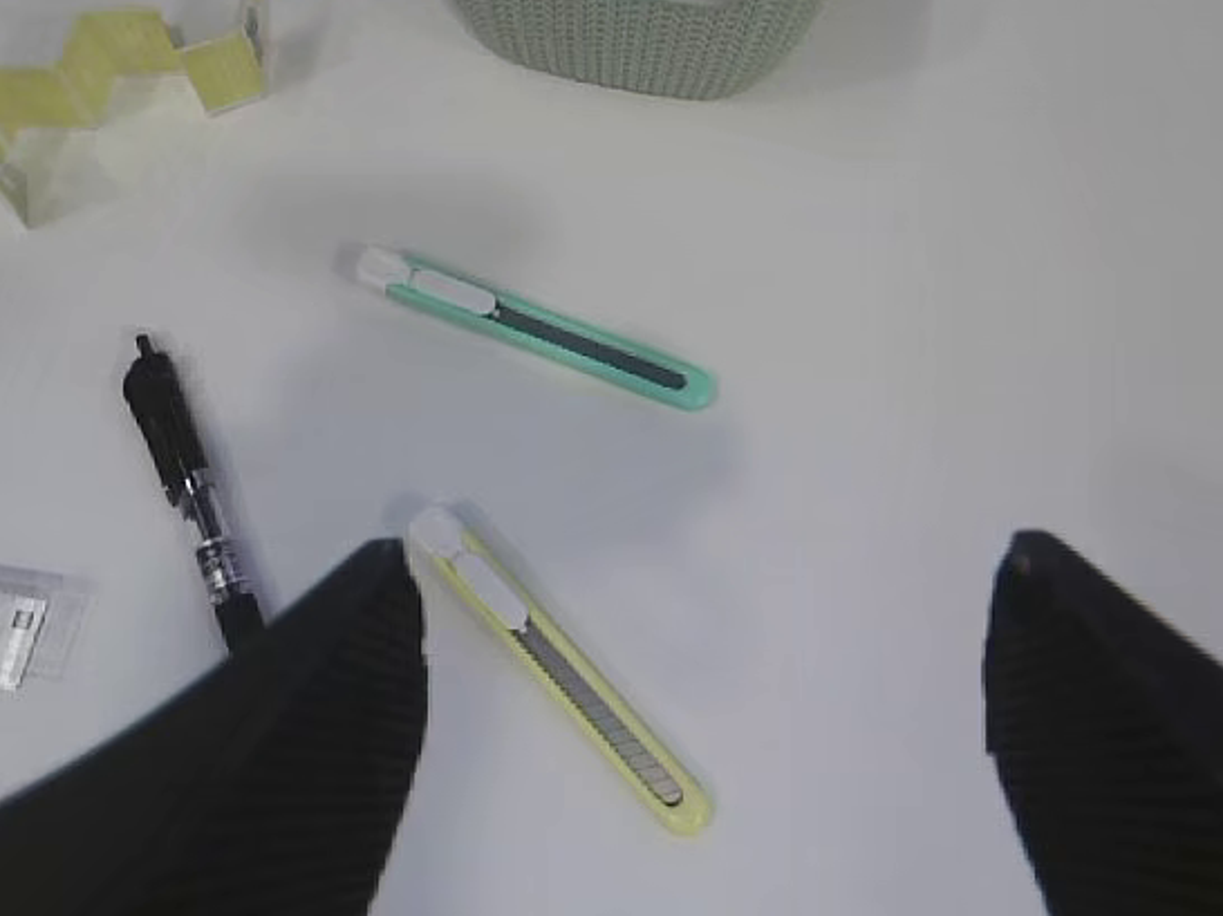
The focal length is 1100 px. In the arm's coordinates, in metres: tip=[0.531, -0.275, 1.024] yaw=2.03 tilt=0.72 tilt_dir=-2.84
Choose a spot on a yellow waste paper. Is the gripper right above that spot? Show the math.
Yellow waste paper: pixel (113, 43)
Going straight down, the gripper lands at: (588, 623)
Gap right in the image ≈ -0.167 m
Gap up in the image ≈ 0.195 m
Image right, in the arm's axes = (cos(yaw), sin(yaw)) = (cos(2.03), sin(2.03)) = (-0.443, 0.896)
Image up, in the arm's axes = (-sin(yaw), cos(yaw)) = (-0.896, -0.443)
Move = gap right * image right + gap up * image up = -0.167 * (-0.443, 0.896) + 0.195 * (-0.896, -0.443) = (-0.101, -0.236) m
Goal = tip + move = (0.531, -0.275) + (-0.101, -0.236) = (0.430, -0.511) m
Distance to move = sqrt((-0.101)^2 + (-0.236)^2) = 0.257 m
Lined up (within 0.02 m)? 0.257 >= 0.02, so no
